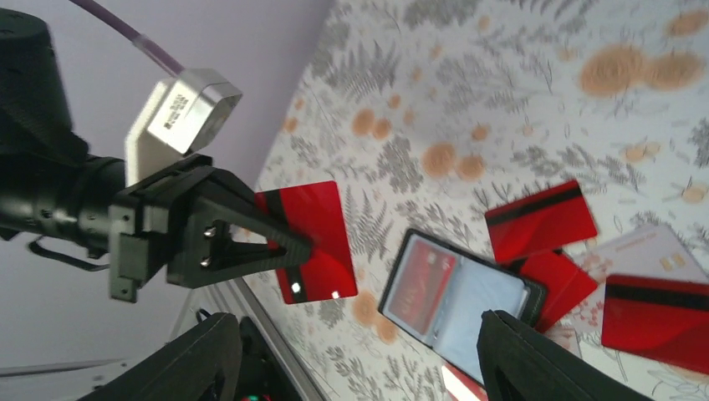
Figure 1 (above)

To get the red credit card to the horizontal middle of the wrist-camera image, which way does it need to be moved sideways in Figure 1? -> Left
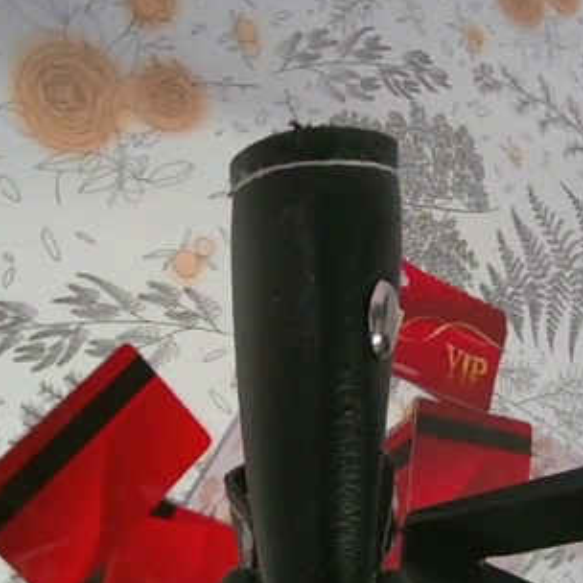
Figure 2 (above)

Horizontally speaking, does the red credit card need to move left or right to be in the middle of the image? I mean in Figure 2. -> Right
